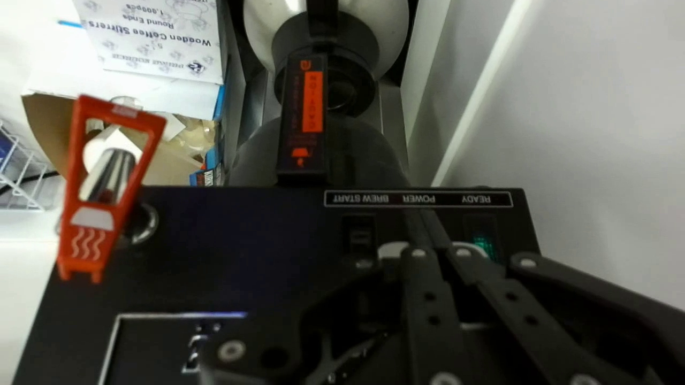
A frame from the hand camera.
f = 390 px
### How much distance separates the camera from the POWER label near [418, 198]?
I'd estimate 19.5 cm.

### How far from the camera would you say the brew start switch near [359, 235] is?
The brew start switch near [359, 235] sits about 18.3 cm away.

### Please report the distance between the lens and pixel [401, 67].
I'd say 53.5 cm.

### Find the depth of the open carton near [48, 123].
The depth is 55.2 cm.

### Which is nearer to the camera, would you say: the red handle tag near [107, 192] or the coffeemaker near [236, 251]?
Going with the red handle tag.

